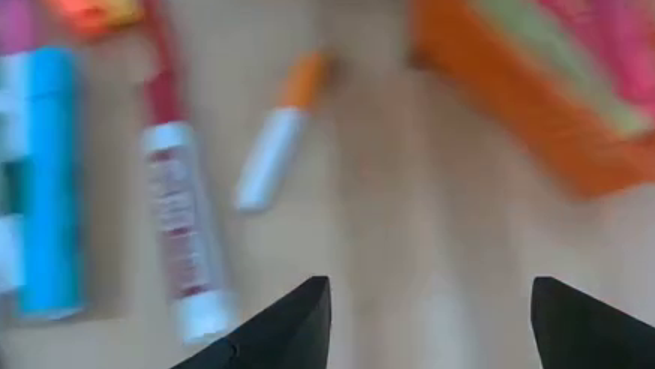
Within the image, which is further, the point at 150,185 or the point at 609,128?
the point at 150,185

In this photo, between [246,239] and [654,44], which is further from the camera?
[654,44]

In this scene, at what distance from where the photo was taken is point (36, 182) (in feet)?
0.669

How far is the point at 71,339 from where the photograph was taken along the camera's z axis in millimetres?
192

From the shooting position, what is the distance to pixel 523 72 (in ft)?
0.662

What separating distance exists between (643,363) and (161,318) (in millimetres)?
176

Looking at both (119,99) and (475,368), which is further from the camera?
(119,99)

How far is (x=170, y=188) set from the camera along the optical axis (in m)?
0.216

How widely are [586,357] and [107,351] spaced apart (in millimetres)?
174

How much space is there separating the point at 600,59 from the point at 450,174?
10.3 centimetres

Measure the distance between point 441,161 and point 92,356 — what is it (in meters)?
0.168

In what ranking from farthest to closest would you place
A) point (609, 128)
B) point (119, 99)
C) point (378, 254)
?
point (119, 99) > point (378, 254) > point (609, 128)

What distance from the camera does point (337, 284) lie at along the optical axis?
205 millimetres

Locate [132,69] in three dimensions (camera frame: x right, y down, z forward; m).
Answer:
(-0.092, -0.054, 0.247)

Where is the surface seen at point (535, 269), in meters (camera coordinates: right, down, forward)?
(0.095, 0.039, 0.211)

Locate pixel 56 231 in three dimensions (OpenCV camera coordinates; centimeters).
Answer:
(-10.2, 1.8, 19.5)

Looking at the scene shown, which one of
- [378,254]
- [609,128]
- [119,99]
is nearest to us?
[609,128]

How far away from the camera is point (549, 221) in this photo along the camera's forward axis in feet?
0.726

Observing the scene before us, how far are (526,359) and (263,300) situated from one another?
113 mm

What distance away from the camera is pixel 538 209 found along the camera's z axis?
22.3 centimetres

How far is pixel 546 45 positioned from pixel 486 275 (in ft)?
0.411

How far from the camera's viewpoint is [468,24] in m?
0.210

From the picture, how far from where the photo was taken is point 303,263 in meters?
0.208
